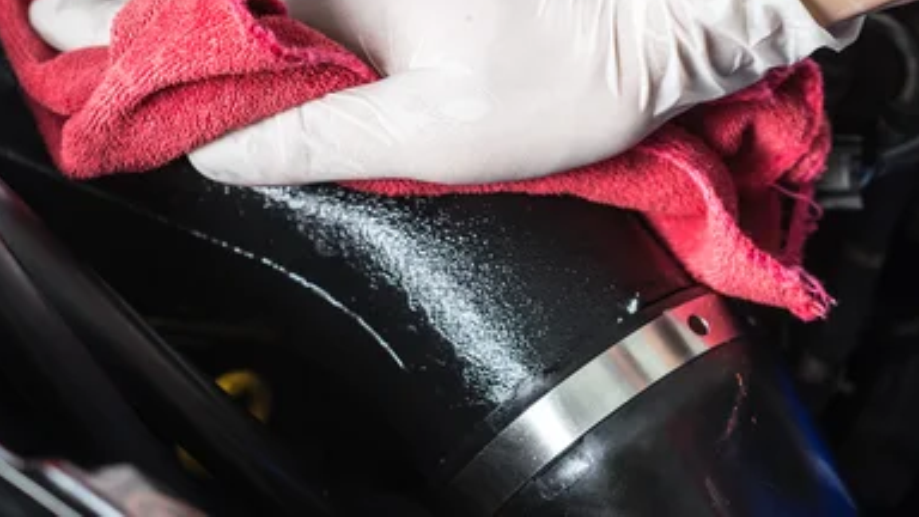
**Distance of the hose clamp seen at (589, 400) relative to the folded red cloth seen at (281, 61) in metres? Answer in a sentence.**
The distance of the folded red cloth seen at (281, 61) from the hose clamp seen at (589, 400) is about 0.11 m.

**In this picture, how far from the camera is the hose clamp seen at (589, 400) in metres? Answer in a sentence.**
The distance from the camera to the hose clamp seen at (589, 400) is 0.50 m.

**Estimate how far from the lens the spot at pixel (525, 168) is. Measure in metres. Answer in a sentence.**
From the viewpoint of this photo, the spot at pixel (525, 168) is 0.53 m away.

